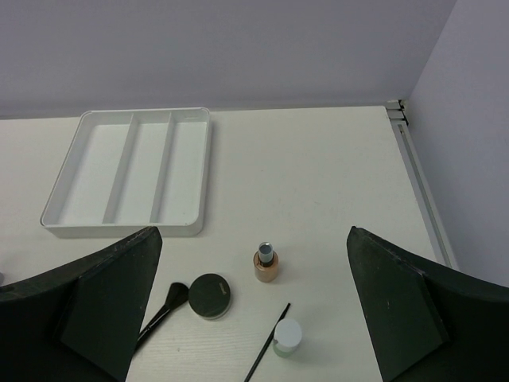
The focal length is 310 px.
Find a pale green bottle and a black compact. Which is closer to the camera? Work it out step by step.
Pale green bottle: pixel (286, 337), depth: about 33.7 cm
Black compact: pixel (210, 295), depth: about 45.4 cm
Comparison: 33.7 < 45.4
Closer: pale green bottle
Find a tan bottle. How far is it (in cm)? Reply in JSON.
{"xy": [266, 265], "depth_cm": 43.9}
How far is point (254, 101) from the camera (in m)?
0.720
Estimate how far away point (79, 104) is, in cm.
71.9
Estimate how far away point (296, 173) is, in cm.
59.6
